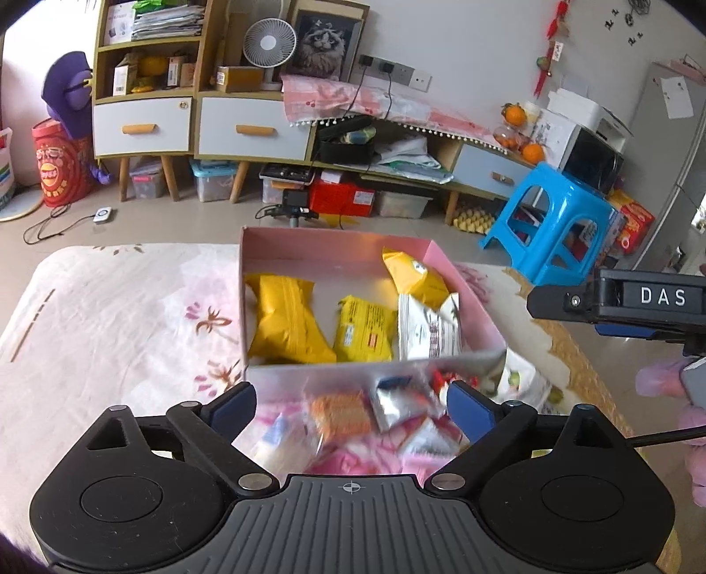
> Between the white pack near (426,328) and the pink box near (308,383), how far is it? A rough figure will do.
About 122 millimeters.
> Of the two, pixel (574,201) and the white pack near (426,328), which one is farther back?
Pixel (574,201).
> Say the depth of the pink box near (308,383). A rough figure will do.
About 249 millimeters.
> How far from the camera would you say pixel (151,331) is? A rough figure will do.
About 277 millimeters.
> What distance is pixel (501,161) from the camera at? A rough figure will do.
About 1142 millimeters.
> What's the z-distance of pixel (100,322) from the camera? A rough figure will do.
About 265 millimeters.
> Using depth, how far is pixel (151,331) from pixel (574,201)? A rough figure will do.
About 1181 millimeters.
